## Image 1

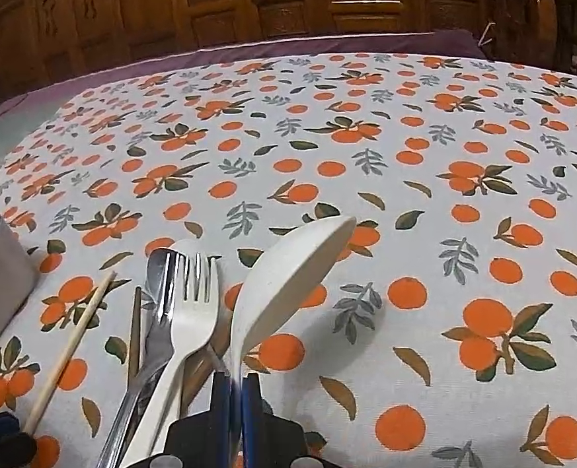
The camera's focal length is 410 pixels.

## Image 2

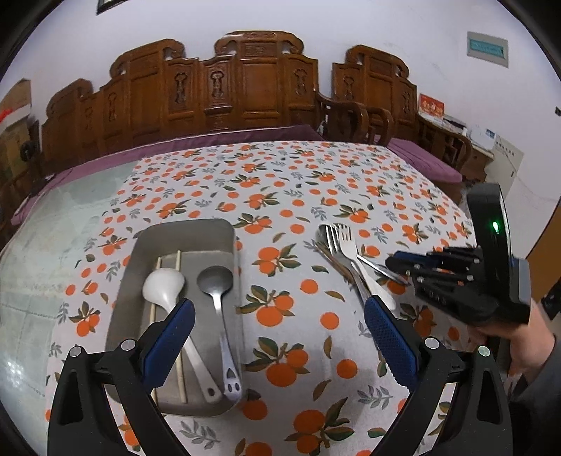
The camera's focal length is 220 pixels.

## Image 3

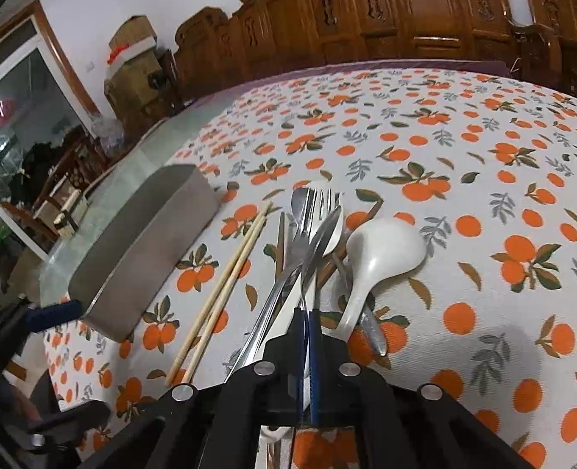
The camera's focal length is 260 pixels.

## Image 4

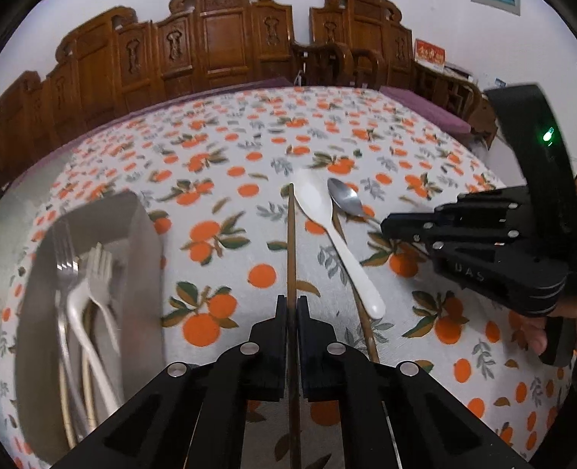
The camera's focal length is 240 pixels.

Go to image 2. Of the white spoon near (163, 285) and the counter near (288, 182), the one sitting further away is the counter.
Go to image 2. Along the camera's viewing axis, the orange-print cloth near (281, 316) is 8.6 in out.
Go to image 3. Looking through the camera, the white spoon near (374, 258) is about 6.0 in away.
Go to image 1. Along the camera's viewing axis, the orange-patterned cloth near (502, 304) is 7.5 in out.
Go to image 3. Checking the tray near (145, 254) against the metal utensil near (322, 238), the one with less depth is the metal utensil.
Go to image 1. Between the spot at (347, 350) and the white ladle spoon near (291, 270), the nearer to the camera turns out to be the white ladle spoon near (291, 270).
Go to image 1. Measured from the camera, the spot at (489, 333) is 7.0 in away.
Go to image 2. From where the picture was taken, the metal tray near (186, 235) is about 10.0 in away.
